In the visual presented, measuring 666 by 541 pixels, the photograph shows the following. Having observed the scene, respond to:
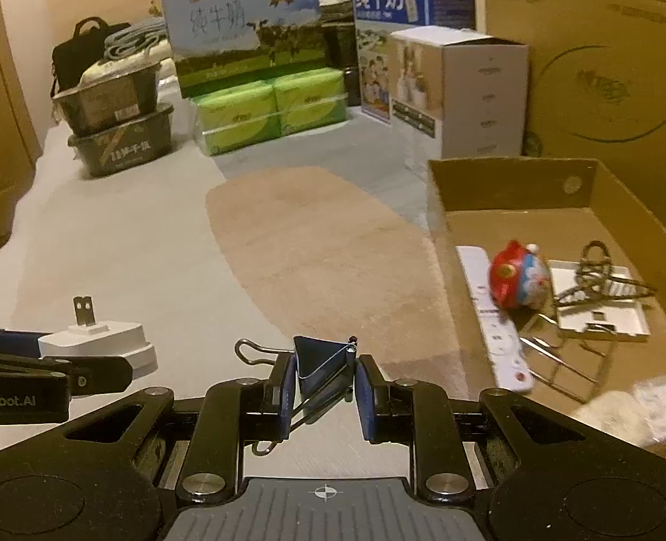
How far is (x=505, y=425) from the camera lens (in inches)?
2.87

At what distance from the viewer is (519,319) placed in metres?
0.31

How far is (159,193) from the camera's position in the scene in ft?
1.84

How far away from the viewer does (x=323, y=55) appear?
0.69 meters

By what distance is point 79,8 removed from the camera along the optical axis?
118.9 cm

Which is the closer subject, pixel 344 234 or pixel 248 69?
pixel 344 234

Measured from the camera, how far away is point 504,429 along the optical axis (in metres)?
0.07

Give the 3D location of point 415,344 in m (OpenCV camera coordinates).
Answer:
(0.063, 0.057, 0.310)

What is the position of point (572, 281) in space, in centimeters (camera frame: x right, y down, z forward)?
(21.8, 1.1, 33.4)

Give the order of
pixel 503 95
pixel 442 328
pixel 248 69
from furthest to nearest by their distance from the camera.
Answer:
pixel 248 69 > pixel 503 95 > pixel 442 328

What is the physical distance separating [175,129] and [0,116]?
1.29 meters

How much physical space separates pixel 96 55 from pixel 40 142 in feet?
1.72

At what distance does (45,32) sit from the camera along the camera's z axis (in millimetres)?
1196

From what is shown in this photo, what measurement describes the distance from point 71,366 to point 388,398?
0.13 meters

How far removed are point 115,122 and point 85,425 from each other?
0.70 metres

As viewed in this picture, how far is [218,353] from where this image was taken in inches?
12.52

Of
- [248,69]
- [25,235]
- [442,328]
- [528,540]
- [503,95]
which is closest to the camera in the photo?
[528,540]

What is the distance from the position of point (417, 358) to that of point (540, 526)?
0.851ft

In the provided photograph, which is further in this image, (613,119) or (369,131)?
(369,131)

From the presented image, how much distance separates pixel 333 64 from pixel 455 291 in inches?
24.09

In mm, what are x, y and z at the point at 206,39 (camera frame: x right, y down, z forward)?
(-208, -384, 591)

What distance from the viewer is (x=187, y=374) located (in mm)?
302

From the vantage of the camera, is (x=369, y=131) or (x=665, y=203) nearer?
(x=665, y=203)
